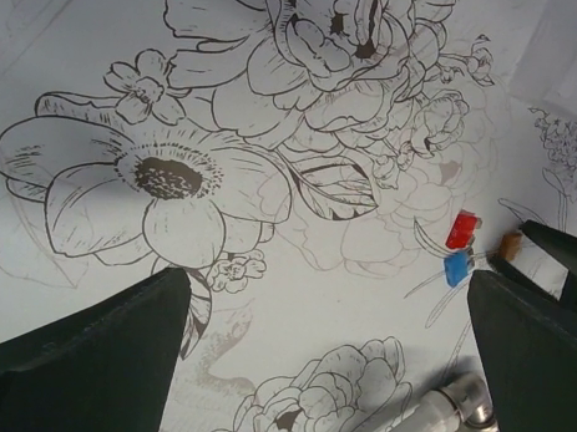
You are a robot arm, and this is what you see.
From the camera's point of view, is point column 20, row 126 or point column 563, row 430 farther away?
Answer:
Point column 20, row 126
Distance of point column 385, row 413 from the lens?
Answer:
30 centimeters
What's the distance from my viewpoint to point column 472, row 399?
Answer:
29 centimeters
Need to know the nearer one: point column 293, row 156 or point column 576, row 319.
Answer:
Point column 576, row 319
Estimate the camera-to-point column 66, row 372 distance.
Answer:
9 centimeters
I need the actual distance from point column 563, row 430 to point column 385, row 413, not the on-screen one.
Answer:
23 centimeters
